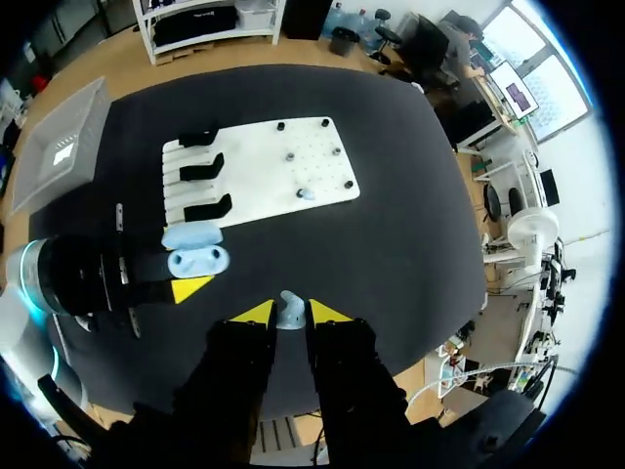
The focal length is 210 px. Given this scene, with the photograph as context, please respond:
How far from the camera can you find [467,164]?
160.5 centimetres

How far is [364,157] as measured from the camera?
1.123ft

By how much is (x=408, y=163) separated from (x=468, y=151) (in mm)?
2175

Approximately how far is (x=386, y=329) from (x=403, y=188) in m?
0.259

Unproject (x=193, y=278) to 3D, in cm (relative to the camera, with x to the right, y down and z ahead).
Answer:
(-8.8, 4.2, 15.3)

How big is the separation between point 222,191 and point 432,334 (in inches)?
18.34

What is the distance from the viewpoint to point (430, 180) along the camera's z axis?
376 mm

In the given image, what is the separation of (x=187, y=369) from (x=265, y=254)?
21.9cm

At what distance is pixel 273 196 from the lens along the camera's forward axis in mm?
290

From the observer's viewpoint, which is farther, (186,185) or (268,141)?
(268,141)

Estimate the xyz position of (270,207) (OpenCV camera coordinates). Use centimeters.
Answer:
(-4.1, -2.9, 28.7)

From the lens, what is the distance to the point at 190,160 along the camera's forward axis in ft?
0.891

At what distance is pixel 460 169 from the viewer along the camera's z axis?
419 millimetres

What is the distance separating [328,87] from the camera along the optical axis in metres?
0.361

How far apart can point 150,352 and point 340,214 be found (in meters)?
0.371

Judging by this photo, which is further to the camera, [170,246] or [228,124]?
[228,124]

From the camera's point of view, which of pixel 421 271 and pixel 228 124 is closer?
pixel 228 124

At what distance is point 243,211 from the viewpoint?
278 millimetres

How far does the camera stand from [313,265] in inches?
11.45

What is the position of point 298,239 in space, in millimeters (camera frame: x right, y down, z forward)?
(-1, 16, 292)

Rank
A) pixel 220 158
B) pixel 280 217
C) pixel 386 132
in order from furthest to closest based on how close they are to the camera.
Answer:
pixel 386 132 > pixel 280 217 > pixel 220 158

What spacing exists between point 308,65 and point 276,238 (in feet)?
1.311

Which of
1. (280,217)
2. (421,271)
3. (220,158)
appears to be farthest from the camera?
(421,271)
